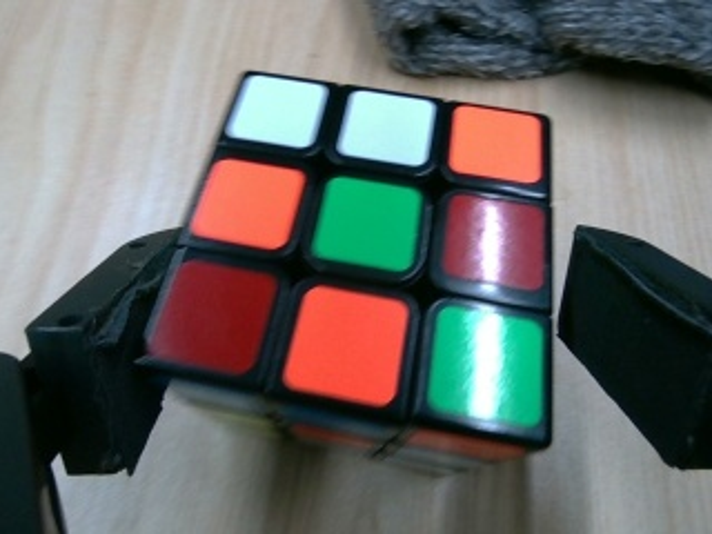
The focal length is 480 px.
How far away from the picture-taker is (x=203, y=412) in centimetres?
11.4

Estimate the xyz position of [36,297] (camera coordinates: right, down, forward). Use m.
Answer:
(-0.085, 0.008, 0.126)

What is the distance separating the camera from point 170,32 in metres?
0.17

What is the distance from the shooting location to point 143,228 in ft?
0.45

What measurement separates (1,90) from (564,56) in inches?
7.41

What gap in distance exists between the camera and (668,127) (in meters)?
0.16

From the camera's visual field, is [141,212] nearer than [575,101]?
Yes

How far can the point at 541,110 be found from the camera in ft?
0.52

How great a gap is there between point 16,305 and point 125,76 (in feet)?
0.28

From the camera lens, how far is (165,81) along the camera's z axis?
16.1 centimetres

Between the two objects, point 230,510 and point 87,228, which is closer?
point 230,510

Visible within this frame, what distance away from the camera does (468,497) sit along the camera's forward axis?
10.9cm

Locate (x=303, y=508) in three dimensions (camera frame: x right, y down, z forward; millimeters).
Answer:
(-12, 54, 107)

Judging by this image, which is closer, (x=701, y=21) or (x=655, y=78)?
(x=701, y=21)

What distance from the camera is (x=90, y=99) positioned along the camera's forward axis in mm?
156

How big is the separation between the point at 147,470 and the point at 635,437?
114 mm

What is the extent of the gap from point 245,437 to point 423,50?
130 mm

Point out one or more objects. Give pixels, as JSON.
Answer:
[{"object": "cube", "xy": [366, 254]}]
